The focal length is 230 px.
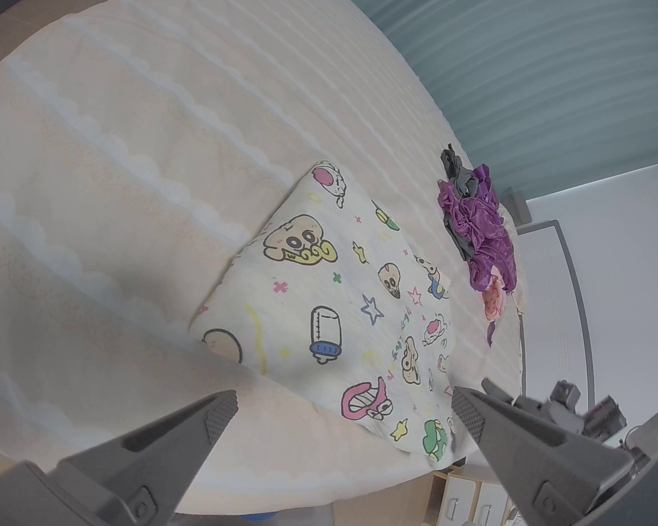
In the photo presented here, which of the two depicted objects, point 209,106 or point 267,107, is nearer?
point 209,106

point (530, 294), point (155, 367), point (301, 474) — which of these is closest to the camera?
point (155, 367)

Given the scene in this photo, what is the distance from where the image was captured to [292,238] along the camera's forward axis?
0.15m

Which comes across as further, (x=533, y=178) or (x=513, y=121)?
(x=533, y=178)

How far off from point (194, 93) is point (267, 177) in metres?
0.11

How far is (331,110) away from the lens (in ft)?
0.96

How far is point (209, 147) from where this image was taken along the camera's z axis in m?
0.16

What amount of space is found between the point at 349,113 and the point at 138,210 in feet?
1.06

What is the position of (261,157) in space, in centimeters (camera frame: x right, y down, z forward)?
(-6.1, -9.5, 19.5)

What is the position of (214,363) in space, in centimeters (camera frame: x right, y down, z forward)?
(-7.1, 6.0, 12.5)

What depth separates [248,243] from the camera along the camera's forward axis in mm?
167

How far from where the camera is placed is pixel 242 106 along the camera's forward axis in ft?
0.64

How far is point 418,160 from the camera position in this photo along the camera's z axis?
0.47 metres

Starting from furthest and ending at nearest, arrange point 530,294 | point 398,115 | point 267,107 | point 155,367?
point 530,294, point 398,115, point 267,107, point 155,367

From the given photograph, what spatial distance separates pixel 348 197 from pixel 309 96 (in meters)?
0.17

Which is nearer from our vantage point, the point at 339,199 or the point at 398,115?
the point at 339,199

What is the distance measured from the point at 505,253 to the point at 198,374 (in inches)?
29.40

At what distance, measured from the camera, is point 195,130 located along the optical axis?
0.16 meters

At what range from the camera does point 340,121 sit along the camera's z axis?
299 mm

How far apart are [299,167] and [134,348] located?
0.20 metres

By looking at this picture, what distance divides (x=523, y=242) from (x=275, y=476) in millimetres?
2059

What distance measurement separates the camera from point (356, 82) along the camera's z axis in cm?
38.1

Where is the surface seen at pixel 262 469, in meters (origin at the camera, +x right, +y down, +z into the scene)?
(-0.047, 0.137, 0.116)
